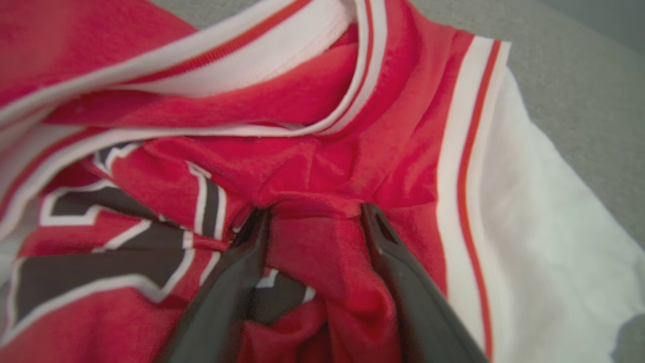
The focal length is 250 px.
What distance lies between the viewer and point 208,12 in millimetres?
127

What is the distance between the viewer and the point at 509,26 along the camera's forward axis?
143 mm

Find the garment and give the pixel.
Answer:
[322,166]

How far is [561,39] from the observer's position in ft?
0.479

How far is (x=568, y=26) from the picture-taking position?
0.506 ft

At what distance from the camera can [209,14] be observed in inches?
4.99

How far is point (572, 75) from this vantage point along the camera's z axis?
0.440ft
